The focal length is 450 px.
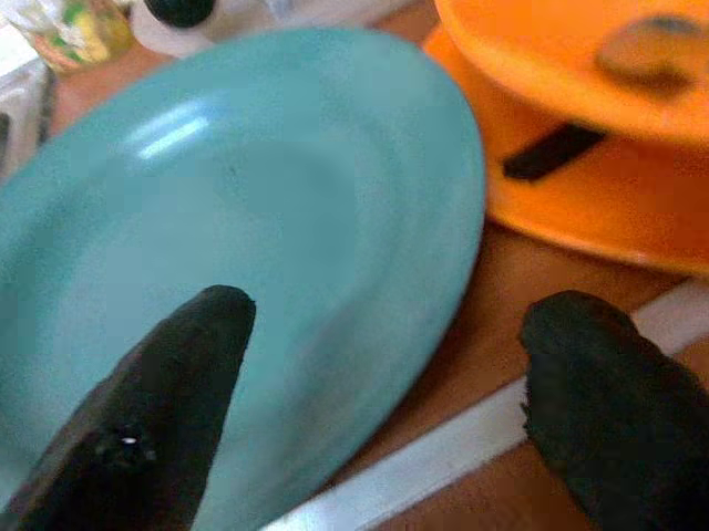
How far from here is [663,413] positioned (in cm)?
6.1

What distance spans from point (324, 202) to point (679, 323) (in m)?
0.113

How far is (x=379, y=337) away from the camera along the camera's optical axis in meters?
0.116

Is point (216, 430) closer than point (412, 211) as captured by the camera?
Yes

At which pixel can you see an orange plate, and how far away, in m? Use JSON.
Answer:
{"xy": [576, 210], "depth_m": 0.127}

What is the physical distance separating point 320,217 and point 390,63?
0.062 metres

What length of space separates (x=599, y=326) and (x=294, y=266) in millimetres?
100

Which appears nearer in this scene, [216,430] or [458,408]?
[216,430]

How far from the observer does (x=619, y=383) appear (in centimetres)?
6.8

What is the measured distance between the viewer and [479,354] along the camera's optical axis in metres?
0.118

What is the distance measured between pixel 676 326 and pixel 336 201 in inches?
4.26

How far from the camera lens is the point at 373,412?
102mm

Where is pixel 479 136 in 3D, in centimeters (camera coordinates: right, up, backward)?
(3.7, 3.6, -13.0)

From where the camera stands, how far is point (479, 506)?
0.101 meters

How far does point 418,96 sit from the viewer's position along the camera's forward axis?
15.0 cm

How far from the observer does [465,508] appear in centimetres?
10.2

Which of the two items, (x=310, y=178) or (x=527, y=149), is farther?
(x=310, y=178)

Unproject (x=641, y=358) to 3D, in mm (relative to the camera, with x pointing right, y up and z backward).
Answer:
(46, -16, -69)
